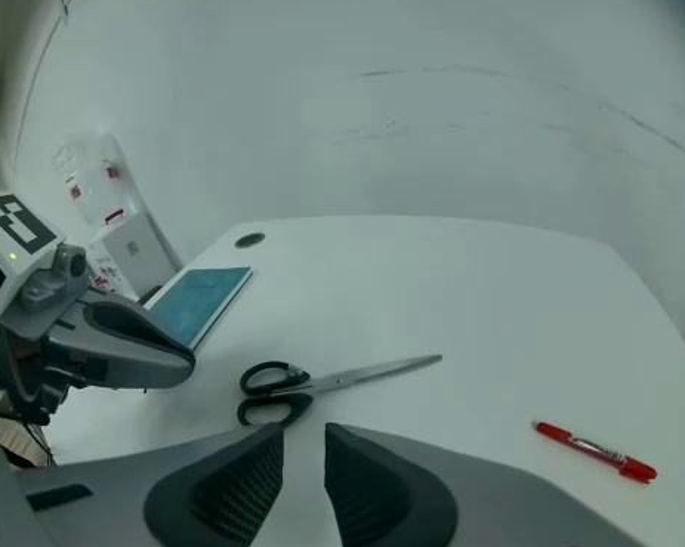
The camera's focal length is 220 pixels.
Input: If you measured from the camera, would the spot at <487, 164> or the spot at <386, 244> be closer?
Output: The spot at <386, 244>.
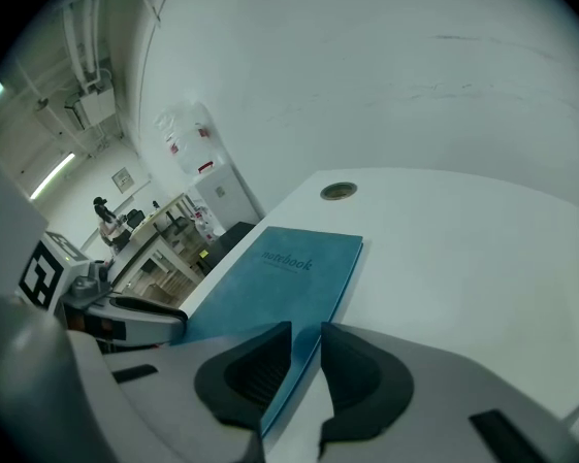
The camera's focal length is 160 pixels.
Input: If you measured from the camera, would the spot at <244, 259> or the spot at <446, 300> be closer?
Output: The spot at <446, 300>.
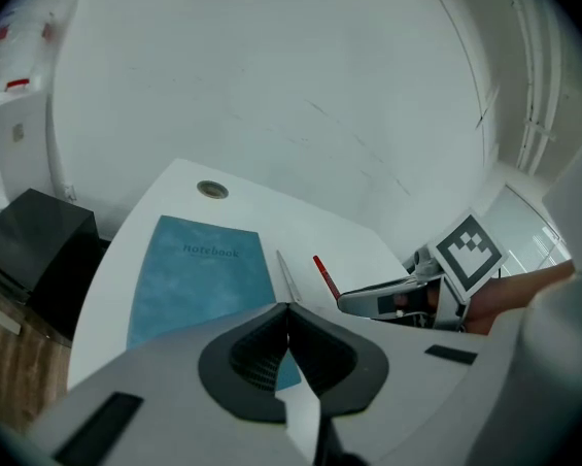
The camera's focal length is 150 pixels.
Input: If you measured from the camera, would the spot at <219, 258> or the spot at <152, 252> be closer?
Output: The spot at <152, 252>.
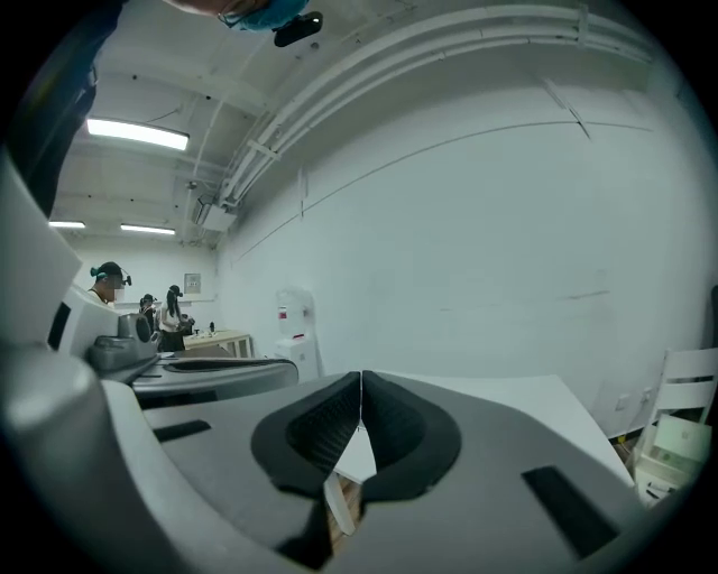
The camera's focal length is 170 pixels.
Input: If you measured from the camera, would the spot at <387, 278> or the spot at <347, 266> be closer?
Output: The spot at <387, 278>.
